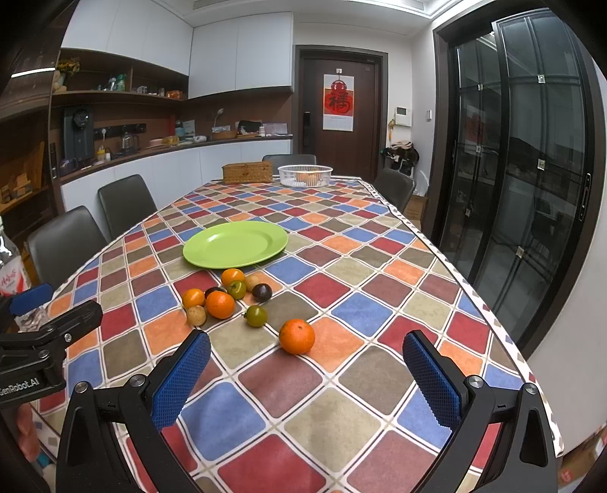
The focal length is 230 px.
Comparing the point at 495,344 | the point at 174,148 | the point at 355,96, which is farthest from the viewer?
the point at 355,96

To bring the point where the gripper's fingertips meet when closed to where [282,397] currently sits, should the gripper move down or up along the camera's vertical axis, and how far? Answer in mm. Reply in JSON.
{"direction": "down", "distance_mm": 98}

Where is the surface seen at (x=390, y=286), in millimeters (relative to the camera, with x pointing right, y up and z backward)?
(139, -42, -370)

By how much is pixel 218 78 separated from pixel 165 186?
1179 mm

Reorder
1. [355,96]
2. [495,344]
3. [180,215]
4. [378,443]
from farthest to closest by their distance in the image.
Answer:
[355,96]
[180,215]
[495,344]
[378,443]

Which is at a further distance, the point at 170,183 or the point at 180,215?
the point at 170,183

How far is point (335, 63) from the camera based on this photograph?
187.4cm

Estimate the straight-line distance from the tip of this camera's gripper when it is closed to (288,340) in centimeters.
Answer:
12.3

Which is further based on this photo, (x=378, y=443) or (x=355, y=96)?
(x=355, y=96)

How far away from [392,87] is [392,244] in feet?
7.700

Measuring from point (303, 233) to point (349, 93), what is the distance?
7.810 feet

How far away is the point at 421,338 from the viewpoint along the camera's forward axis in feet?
0.309

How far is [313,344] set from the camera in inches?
9.80

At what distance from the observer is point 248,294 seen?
34.5 centimetres

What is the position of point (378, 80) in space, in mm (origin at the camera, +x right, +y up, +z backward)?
(783, 1987, -1910)

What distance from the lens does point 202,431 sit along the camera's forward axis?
15.8 centimetres

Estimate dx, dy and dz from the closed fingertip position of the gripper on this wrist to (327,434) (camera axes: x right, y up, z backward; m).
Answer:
(0.017, -0.119, -0.038)

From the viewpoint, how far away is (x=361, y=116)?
2187 millimetres

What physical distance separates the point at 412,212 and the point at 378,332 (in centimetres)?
209.3

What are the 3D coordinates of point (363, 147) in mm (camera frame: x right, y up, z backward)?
(638, 1281, -2366)

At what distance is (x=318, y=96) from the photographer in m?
2.087

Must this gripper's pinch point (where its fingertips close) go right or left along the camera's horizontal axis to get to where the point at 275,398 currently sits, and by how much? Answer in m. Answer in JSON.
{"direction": "left", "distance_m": 0.032}

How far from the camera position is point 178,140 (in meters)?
1.959

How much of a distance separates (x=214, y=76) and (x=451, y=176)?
233.9 centimetres

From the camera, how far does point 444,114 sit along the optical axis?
1.426 metres

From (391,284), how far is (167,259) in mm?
445

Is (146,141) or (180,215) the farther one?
(146,141)
